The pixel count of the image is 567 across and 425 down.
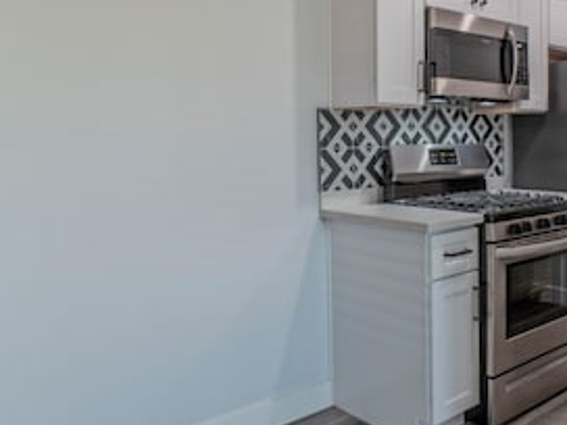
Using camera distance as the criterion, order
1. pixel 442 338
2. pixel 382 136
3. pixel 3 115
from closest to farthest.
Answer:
pixel 3 115
pixel 442 338
pixel 382 136

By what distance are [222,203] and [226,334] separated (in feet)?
1.79

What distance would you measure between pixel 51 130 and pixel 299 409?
163 cm

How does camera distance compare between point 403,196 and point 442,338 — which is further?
point 403,196

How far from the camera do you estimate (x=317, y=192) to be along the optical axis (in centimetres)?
296

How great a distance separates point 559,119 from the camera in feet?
11.3

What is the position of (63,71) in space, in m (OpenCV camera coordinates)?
(-0.75, -0.50, 2.27)

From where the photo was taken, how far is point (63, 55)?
227 cm

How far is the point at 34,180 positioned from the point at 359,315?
4.78ft

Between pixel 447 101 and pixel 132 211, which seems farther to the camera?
pixel 447 101

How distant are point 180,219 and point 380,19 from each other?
120cm

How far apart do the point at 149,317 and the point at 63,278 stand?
36cm

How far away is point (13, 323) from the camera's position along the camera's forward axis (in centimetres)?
229

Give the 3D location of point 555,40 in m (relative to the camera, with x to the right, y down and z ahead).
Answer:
(1.66, -1.04, 3.48)

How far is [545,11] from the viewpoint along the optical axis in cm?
336

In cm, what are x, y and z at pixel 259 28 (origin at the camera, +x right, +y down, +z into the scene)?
(-10, -81, 269)

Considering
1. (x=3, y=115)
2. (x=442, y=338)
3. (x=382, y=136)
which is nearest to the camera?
(x=3, y=115)

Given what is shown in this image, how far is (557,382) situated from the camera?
2.95 m

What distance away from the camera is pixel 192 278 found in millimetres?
2632

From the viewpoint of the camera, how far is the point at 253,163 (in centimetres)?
273

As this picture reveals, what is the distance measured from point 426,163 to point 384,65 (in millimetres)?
803

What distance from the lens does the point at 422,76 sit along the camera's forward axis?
2796 millimetres
